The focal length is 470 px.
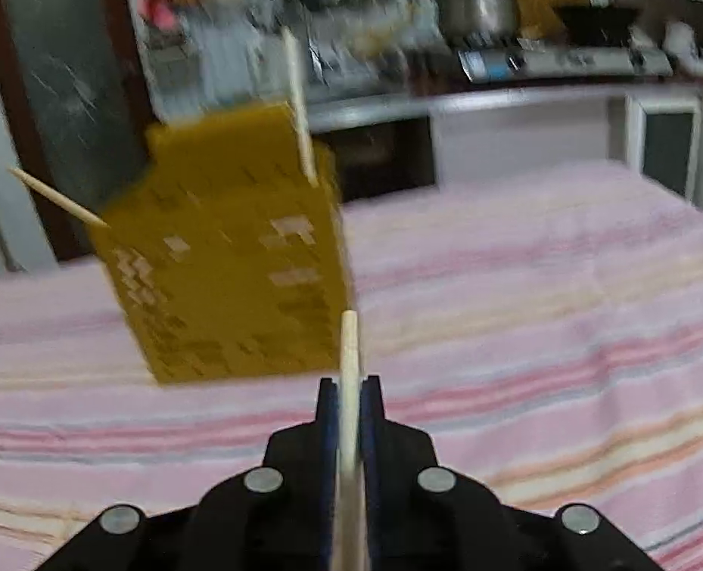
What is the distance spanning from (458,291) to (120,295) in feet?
0.800

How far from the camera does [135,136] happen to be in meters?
1.496

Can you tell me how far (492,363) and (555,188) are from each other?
0.276 m

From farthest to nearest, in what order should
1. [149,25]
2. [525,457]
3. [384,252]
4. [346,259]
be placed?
[149,25]
[384,252]
[346,259]
[525,457]

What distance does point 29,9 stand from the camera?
3.813 feet

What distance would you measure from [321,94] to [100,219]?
1093mm

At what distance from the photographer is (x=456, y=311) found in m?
0.334

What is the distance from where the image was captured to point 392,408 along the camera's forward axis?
269mm

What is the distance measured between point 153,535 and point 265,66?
59.98 inches

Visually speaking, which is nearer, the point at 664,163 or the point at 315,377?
the point at 315,377

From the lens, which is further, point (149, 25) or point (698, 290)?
point (149, 25)

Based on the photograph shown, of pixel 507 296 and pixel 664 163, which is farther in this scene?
pixel 664 163

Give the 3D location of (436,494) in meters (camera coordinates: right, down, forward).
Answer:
(0.014, 0.035, 0.072)

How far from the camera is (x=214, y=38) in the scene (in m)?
1.337

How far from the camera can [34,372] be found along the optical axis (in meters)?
0.337

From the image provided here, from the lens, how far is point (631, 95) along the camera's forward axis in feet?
3.385

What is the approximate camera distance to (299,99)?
0.294 metres

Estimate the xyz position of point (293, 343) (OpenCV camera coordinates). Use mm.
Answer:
(-36, 37, 293)

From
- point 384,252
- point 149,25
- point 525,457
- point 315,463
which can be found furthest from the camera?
point 149,25

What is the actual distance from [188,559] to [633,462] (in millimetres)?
223

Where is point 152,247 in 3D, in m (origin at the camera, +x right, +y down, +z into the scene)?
(-0.118, -0.022, 0.259)

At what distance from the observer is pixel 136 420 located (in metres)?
0.284

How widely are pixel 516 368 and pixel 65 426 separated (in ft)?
1.028
